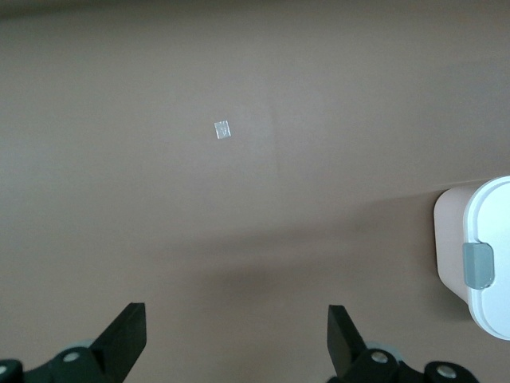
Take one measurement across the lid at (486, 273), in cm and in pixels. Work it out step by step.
Actual span: about 21.1 cm
Opposite edges: (486, 183), (486, 330)
Span in the image = 330 - 183 = 147 px
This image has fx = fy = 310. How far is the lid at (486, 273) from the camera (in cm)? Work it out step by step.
Depth = focal length * actual span / span in the image = 310 * 21.1 / 147 = 44.5 cm
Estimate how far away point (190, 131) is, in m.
0.554
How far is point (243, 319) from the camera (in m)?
0.588
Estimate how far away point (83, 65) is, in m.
0.545
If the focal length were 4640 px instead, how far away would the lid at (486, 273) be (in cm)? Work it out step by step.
Depth = focal length * actual span / span in the image = 4640 * 21.1 / 147 = 666.0 cm
